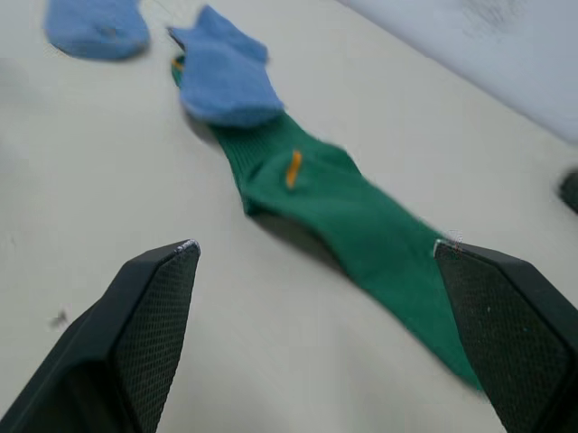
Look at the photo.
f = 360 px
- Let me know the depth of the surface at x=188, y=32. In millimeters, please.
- 332 mm.
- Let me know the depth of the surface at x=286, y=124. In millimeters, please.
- 289 mm.
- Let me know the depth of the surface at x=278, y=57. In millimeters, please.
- 365 mm.
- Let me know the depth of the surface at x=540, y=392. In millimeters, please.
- 61 mm.
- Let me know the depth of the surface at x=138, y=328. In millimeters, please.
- 64 mm.
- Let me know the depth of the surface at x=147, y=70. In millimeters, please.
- 277 mm.
